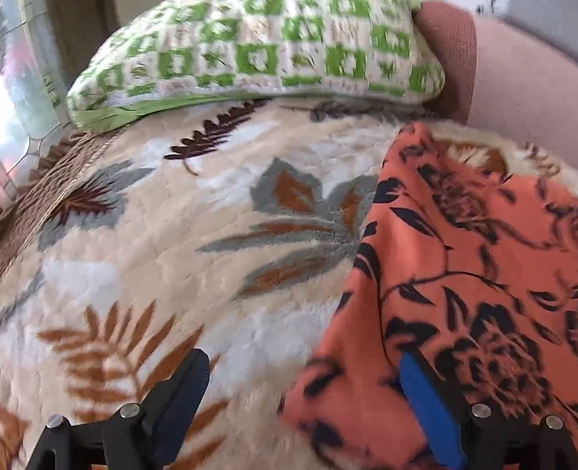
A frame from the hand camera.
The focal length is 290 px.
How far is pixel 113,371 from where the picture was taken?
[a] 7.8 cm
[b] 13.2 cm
[b] 13.2 cm

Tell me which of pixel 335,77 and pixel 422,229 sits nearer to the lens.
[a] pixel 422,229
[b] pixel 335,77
[a] pixel 422,229

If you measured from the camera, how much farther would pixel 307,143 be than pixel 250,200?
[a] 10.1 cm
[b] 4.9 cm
[b] 4.9 cm

